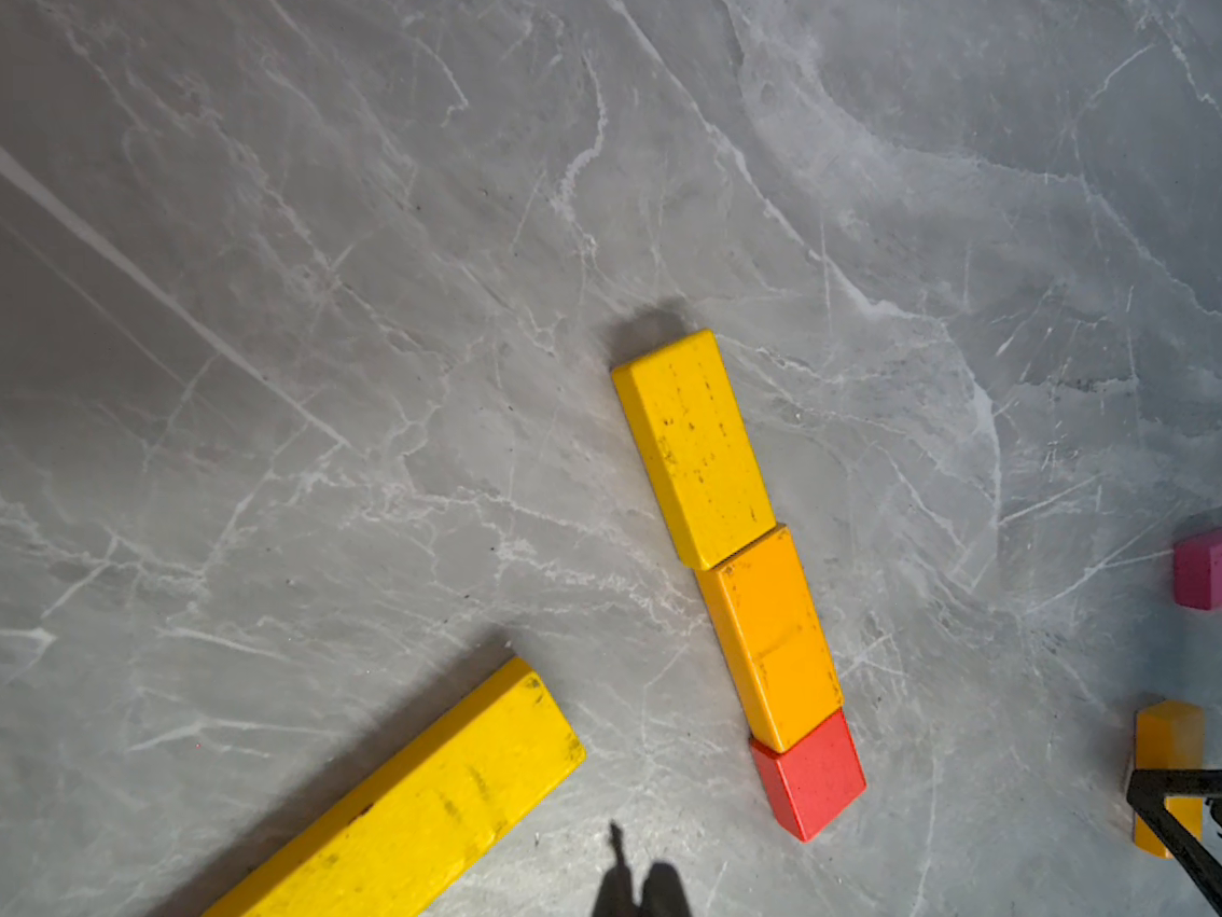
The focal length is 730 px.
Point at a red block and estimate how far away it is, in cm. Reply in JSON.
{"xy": [815, 781], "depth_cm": 23.1}
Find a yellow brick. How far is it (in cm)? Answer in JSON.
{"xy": [327, 902], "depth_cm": 16.6}
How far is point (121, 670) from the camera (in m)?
0.158
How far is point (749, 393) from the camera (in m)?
0.230
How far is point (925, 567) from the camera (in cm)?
27.0
